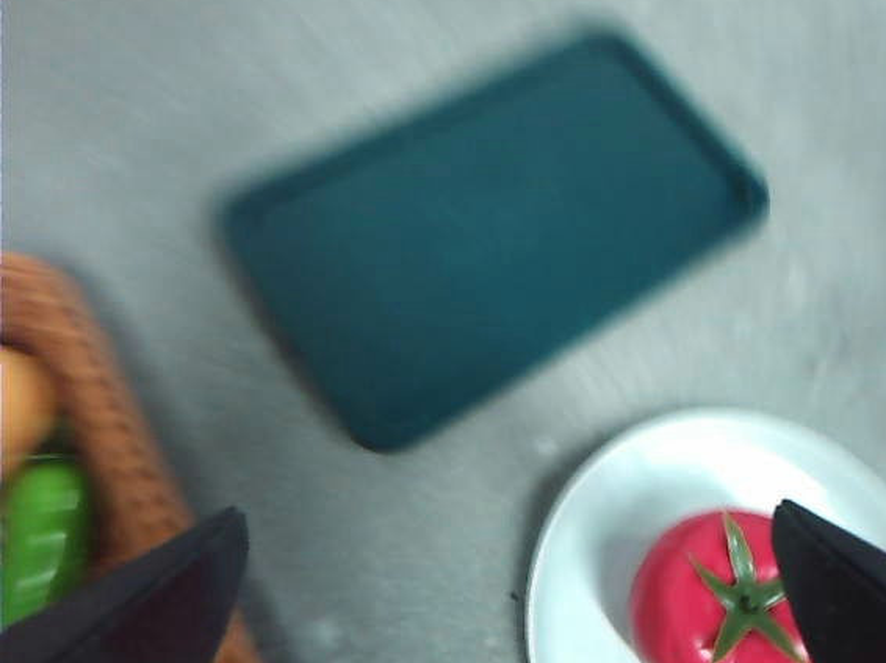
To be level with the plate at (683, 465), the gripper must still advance 19.4 centimeters.
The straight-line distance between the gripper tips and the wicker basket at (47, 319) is 23.4 centimeters.
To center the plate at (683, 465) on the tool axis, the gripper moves 8.0 centimeters to the right and 9.8 centimeters down.
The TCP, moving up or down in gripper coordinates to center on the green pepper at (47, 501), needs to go 7.4 centimeters down.
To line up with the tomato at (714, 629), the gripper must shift right.
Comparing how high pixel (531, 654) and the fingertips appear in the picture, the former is lower.
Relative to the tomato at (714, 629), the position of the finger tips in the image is higher.
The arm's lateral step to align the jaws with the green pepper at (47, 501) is 17.4 centimeters to the left.
